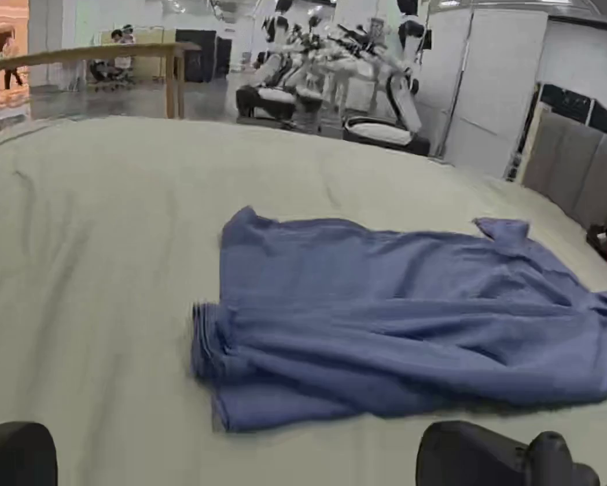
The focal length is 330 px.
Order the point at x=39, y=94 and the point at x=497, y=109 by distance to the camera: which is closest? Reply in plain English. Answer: The point at x=497, y=109, it seems.
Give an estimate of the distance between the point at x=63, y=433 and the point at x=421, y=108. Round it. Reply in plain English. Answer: Roughly 434 centimetres.
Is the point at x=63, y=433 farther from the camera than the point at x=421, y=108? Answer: no
